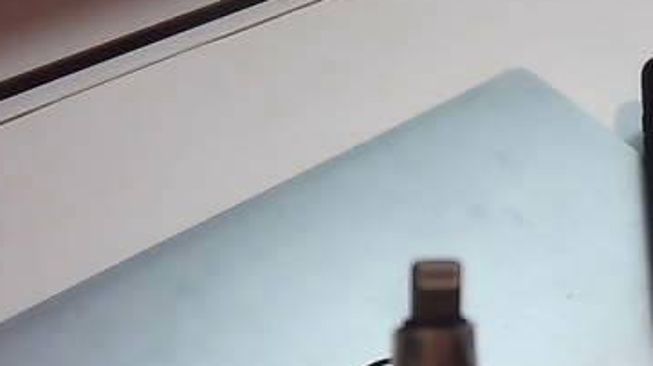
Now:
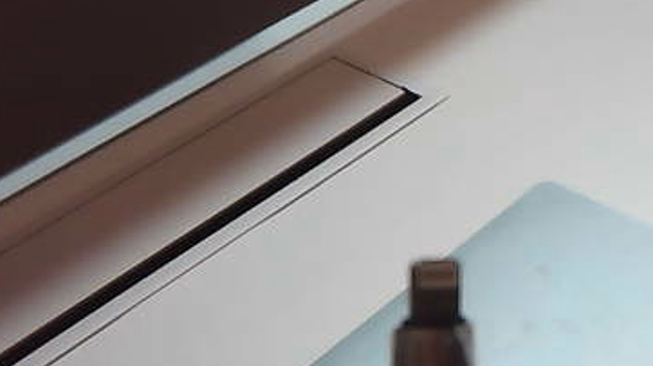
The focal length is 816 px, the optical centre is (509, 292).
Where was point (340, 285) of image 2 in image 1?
[284, 129]
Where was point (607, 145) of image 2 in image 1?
[587, 45]
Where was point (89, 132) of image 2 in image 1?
out of view
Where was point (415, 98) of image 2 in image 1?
out of view
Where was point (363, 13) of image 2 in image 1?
out of view
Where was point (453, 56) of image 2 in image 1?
out of view
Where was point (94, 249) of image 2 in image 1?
[14, 33]
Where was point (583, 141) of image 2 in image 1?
[564, 36]
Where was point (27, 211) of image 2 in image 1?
out of view
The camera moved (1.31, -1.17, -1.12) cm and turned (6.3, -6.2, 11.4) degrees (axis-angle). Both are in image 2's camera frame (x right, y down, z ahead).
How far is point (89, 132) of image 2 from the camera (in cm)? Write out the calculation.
Same point in image 1: out of view, so can't triangulate
Depth ≈ 53.5 cm
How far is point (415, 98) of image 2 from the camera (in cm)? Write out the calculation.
Same point in image 1: out of view, so can't triangulate
Depth ≈ 52.7 cm
